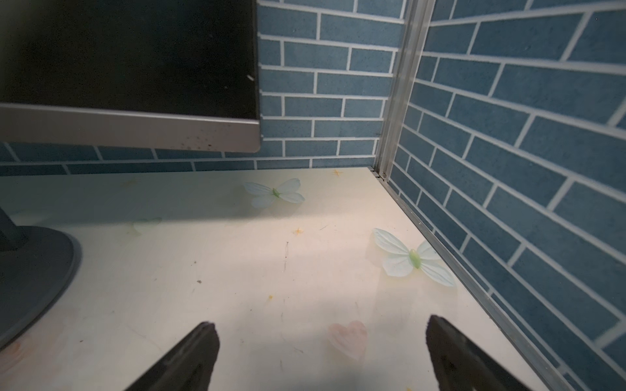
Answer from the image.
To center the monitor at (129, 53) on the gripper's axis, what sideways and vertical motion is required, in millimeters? 86 to the left, 99 up
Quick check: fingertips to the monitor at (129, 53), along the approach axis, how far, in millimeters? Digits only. 54
